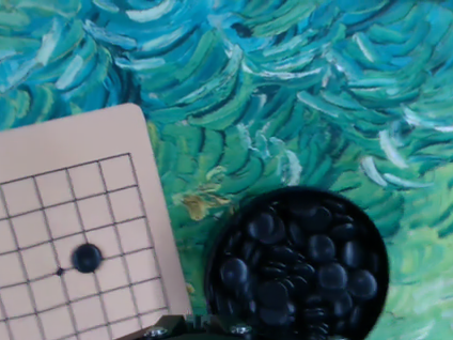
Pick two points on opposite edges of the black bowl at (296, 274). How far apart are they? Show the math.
Physical size ≈ 12.9 cm
Opposite edges: (207, 257), (388, 270)
Size in pixels = √((388 − 207)² + (270 − 257)²) = 181 px
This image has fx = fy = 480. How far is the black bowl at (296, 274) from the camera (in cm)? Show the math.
Distance = focal length × physical size / size in pixels = 480 × 12.9 / 181 = 34.2 cm
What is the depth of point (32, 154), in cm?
34.1
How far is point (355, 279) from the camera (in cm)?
34.6
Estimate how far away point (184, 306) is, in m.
0.37
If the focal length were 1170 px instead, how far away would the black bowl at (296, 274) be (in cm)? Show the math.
Distance = focal length × physical size / size in pixels = 1170 × 12.9 / 181 = 83.4 cm
